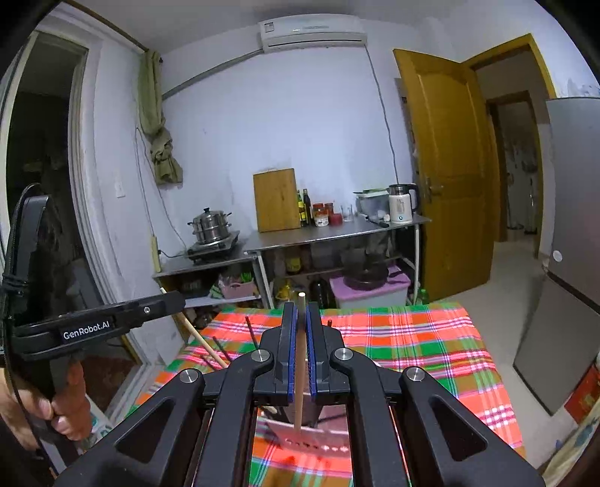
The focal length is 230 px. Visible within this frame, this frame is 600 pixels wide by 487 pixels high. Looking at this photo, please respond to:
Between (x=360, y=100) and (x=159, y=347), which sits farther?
(x=360, y=100)

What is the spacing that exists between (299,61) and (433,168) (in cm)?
131.4

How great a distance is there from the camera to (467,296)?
155.2 cm

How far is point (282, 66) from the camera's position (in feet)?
4.548

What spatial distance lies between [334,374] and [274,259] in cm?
162.9

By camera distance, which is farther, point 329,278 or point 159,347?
point 329,278

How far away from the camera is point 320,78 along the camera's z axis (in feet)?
4.684

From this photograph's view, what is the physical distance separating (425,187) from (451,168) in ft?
0.957

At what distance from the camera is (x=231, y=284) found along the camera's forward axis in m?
1.396

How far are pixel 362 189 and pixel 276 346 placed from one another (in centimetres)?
175.9

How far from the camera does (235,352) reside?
1.691ft

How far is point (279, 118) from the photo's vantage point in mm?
1532

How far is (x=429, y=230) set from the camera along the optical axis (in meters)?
1.431

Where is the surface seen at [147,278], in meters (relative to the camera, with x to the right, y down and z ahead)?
(-0.976, 0.176, 1.257)

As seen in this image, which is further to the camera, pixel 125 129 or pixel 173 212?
pixel 173 212

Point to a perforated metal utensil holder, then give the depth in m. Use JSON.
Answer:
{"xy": [311, 436], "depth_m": 0.229}

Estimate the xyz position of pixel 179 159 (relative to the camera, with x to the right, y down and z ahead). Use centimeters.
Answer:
(-94.8, -73.7, 157.0)

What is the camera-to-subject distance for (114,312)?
9.6 centimetres
